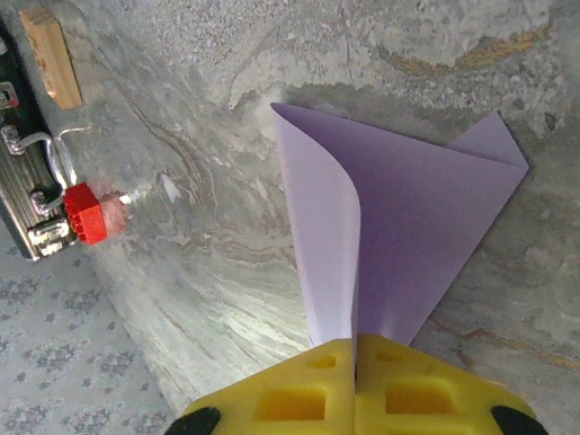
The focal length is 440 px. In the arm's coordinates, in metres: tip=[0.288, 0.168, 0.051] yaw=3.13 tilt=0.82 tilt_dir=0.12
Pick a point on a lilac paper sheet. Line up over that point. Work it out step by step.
Lilac paper sheet: pixel (392, 211)
Going straight down, the gripper lands at: (453, 278)
Error right in the image ≈ -0.018 m
Error up in the image ≈ 0.014 m
Image right, in the arm's axes = (cos(yaw), sin(yaw)) = (cos(3.13), sin(3.13)) = (-1.000, 0.012)
Image up, in the arm's axes = (-sin(yaw), cos(yaw)) = (-0.012, -1.000)
Move = error right * image right + error up * image up = -0.018 * (-1.000, 0.012) + 0.014 * (-0.012, -1.000) = (0.018, -0.014) m
New position = tip + move = (0.288, 0.168) + (0.018, -0.014) = (0.306, 0.154) m
Length of the move = sqrt(0.018^2 + (-0.014)^2) = 0.023 m
Lined up before moving (within 0.02 m)? 0.023 >= 0.02, so no
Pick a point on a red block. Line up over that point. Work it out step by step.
Red block: pixel (82, 205)
Going straight down, the gripper lands at: (453, 278)
Error right in the image ≈ -0.394 m
Error up in the image ≈ -0.143 m (as if seen from straight overhead; perspective puts the point's pixel above the landing spot)
Image right, in the arm's axes = (cos(yaw), sin(yaw)) = (cos(3.13), sin(3.13)) = (-1.000, 0.012)
Image up, in the arm's axes = (-sin(yaw), cos(yaw)) = (-0.012, -1.000)
Move = error right * image right + error up * image up = -0.394 * (-1.000, 0.012) + (-0.143) * (-0.012, -1.000) = (0.396, 0.138) m
New position = tip + move = (0.288, 0.168) + (0.396, 0.138) = (0.684, 0.306) m
Length of the move = sqrt(0.396^2 + 0.138^2) = 0.419 m
Lined up before moving (within 0.02 m)? 0.419 >= 0.02, so no
